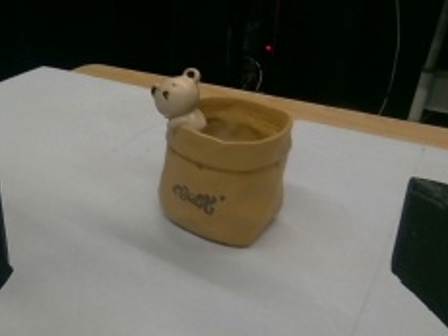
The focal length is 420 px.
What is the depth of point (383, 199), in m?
0.315
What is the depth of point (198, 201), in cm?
26.6
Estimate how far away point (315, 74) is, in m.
1.749
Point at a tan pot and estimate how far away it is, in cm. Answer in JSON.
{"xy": [224, 171], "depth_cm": 24.7}
